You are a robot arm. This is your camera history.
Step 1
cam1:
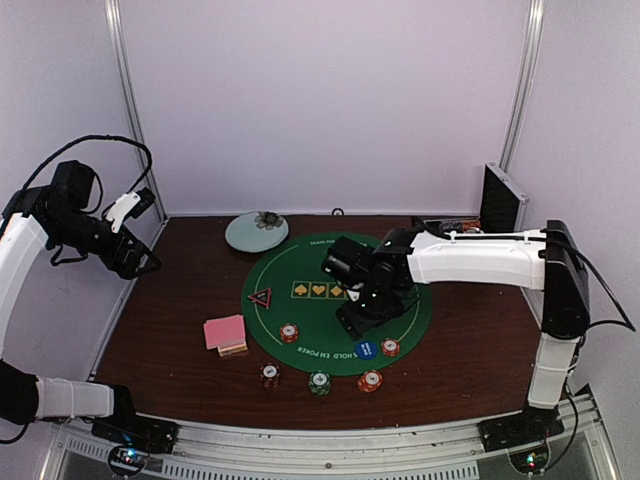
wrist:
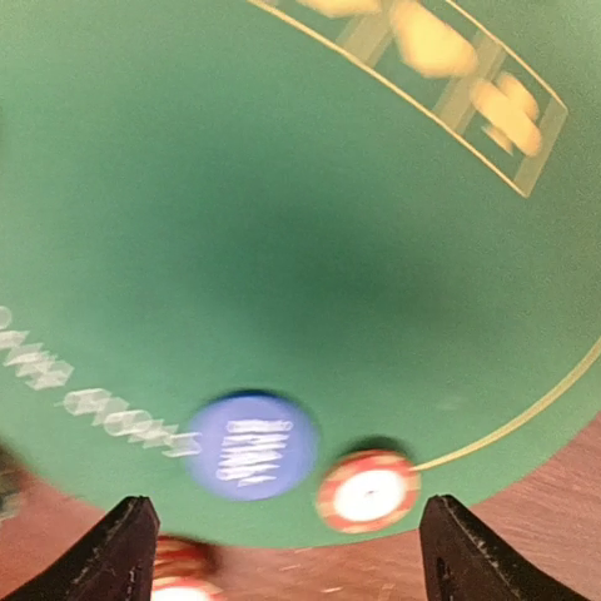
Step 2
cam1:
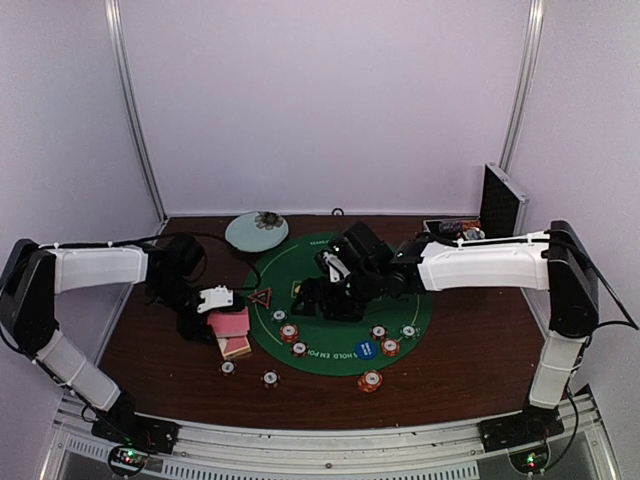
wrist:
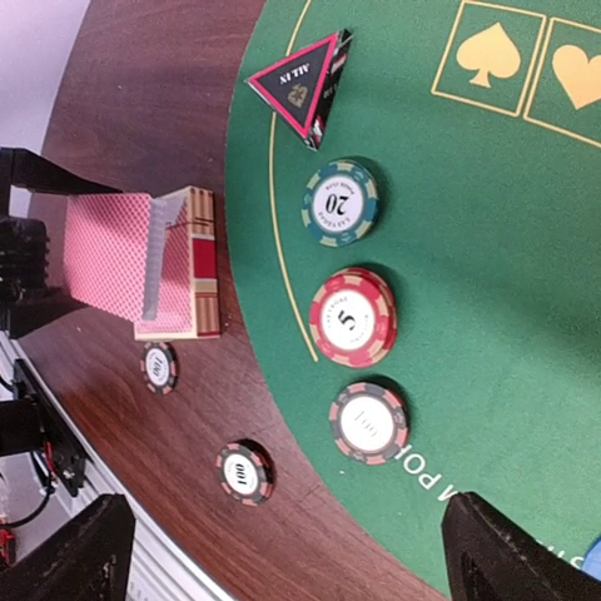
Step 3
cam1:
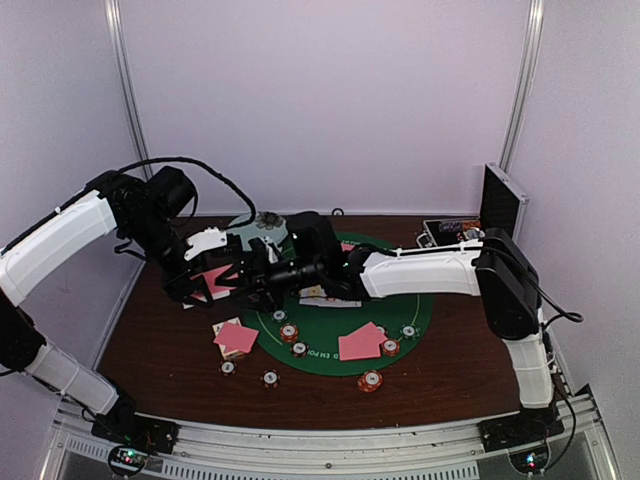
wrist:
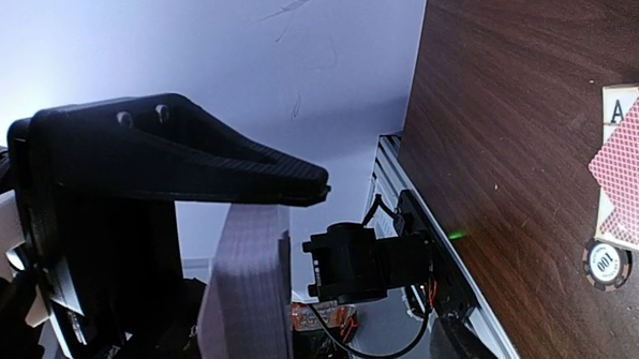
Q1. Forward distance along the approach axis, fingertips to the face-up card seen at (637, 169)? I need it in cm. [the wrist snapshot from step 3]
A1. 6.8

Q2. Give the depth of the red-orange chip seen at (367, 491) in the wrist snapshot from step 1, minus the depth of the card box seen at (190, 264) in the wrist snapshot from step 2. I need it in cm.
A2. -8.1

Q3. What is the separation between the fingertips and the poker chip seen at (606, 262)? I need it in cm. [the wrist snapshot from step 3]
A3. 20.0

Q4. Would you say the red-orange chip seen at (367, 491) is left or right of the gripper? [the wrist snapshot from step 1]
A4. right

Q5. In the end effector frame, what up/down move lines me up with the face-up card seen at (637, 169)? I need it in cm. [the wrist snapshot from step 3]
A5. up: 1.5

